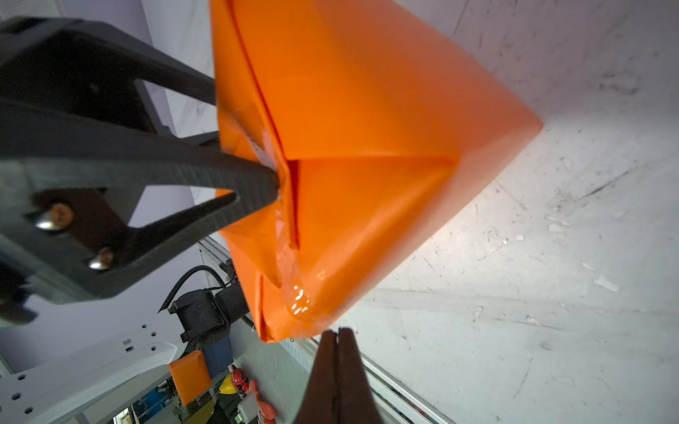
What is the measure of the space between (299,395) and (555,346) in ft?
1.611

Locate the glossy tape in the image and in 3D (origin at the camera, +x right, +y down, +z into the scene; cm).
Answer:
[297,299], at (-1.4, 3.2, 8.8)

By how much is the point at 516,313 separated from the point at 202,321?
0.417 metres

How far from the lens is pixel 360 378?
2.65 inches

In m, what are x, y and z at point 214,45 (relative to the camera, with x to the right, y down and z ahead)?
(-0.040, -0.049, 0.079)

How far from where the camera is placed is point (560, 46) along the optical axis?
0.390ft

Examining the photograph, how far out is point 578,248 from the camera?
136mm

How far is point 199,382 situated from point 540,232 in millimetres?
878

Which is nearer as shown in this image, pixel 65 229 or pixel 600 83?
pixel 65 229

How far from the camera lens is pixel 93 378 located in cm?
28.1

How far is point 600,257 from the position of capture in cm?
13.0

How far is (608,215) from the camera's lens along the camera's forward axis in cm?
12.4

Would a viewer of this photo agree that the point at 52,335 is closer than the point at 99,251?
No

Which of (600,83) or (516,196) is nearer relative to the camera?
(600,83)

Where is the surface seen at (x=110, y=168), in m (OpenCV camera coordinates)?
(-0.060, -0.009, 0.064)

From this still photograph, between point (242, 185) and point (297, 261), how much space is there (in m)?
0.032

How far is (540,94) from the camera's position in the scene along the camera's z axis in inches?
5.05

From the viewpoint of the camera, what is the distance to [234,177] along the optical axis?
3.23 inches
